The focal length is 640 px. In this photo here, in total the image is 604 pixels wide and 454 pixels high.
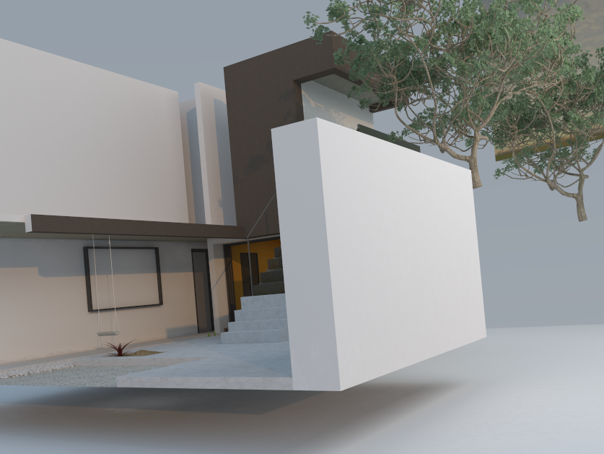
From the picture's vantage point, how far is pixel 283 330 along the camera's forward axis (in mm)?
9787

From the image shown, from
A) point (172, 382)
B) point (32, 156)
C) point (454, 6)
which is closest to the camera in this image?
point (172, 382)

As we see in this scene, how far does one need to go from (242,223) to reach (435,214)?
6.70 meters

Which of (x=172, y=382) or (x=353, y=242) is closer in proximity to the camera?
(x=353, y=242)

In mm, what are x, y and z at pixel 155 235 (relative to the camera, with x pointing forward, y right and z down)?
(11572, -2662, 153)

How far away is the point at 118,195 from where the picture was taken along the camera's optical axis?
1352 centimetres

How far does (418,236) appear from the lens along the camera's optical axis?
284 inches

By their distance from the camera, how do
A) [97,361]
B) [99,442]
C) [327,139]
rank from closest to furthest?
1. [327,139]
2. [99,442]
3. [97,361]

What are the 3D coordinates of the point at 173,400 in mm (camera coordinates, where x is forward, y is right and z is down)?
(9648, -1982, 2664)

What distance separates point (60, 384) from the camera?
24.8 feet

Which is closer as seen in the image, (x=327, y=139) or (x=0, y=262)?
(x=327, y=139)

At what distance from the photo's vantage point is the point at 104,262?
1293cm

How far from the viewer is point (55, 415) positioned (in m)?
9.16

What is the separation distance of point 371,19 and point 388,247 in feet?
17.2

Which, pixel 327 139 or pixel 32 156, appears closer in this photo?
pixel 327 139

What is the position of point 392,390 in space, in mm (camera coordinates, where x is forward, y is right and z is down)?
(8843, 1282, 2300)

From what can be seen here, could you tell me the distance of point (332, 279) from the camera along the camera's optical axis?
547 cm

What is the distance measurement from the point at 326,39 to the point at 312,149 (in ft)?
25.6

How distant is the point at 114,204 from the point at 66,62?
9.57 ft

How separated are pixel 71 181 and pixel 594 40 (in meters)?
17.1

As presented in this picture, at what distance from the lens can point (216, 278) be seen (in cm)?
1455

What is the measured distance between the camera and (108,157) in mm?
13431

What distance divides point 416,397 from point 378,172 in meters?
3.29
